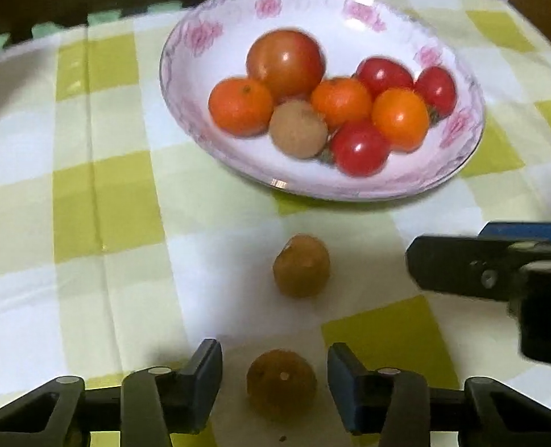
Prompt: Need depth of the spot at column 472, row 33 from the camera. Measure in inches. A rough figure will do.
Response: 12 in

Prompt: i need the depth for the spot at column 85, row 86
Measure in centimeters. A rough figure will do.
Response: 24 cm

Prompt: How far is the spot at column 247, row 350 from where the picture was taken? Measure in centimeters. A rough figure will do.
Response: 17 cm

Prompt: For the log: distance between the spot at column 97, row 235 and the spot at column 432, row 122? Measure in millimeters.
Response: 191 mm

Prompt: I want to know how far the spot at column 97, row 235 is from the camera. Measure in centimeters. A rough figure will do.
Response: 19 cm

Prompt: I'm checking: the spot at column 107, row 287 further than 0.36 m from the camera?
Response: no

